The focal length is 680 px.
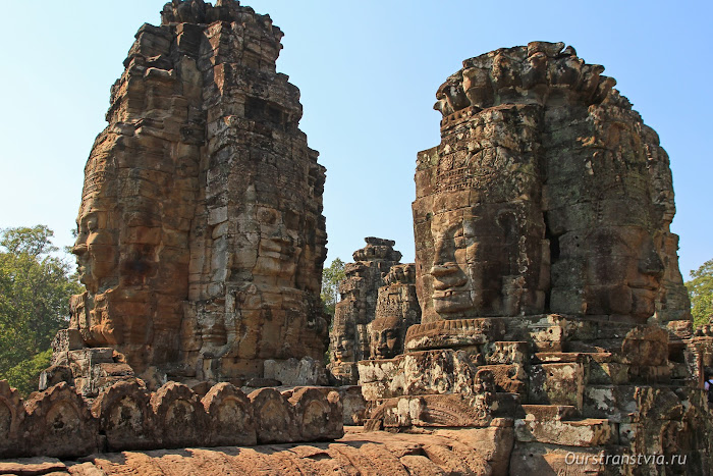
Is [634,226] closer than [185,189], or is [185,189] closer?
[634,226]

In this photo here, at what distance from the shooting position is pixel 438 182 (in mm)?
7824

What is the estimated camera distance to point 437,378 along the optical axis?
6.79 m

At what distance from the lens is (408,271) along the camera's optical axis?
843 inches

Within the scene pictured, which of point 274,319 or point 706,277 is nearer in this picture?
point 274,319

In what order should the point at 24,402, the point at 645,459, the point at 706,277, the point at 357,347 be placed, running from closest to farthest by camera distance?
the point at 24,402 < the point at 645,459 < the point at 357,347 < the point at 706,277

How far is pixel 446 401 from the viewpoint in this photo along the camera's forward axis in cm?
661

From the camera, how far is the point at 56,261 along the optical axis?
38.2m

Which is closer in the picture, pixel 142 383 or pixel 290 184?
pixel 142 383

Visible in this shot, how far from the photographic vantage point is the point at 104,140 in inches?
533

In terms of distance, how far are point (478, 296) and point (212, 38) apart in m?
9.71

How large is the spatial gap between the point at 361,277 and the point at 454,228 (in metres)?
19.5

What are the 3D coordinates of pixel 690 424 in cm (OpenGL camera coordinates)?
(330, -185, -669)

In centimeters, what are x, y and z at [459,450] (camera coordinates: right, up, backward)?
(93, -191, -609)

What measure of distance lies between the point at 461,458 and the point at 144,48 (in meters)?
11.7

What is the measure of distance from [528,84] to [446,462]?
4353mm

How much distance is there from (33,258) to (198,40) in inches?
1089

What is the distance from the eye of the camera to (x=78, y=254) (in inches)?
514

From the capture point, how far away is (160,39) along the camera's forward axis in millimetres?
14727

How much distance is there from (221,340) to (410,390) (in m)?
6.29

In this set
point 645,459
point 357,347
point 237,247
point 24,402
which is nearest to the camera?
point 24,402

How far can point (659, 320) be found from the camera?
15773 millimetres

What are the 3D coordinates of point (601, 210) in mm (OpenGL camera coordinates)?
(2626, 295, -7246)
